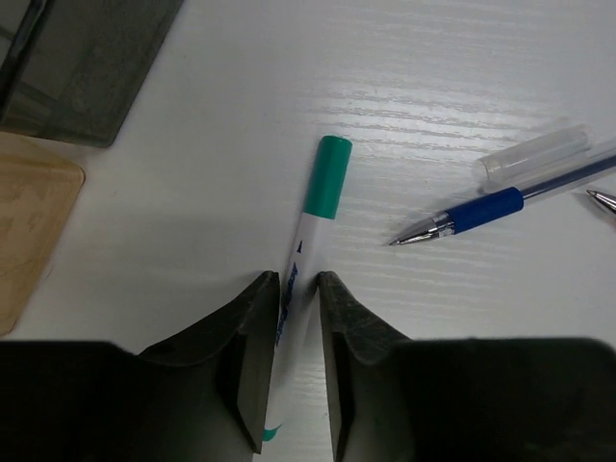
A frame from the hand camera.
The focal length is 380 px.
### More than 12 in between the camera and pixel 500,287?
No

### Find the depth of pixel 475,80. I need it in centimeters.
Around 14.6 cm

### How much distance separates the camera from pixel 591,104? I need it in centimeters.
Around 15.0 cm

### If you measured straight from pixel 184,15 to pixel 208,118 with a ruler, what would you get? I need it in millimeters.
Around 38 mm

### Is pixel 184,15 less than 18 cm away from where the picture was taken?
Yes

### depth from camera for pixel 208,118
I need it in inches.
Around 5.5 in

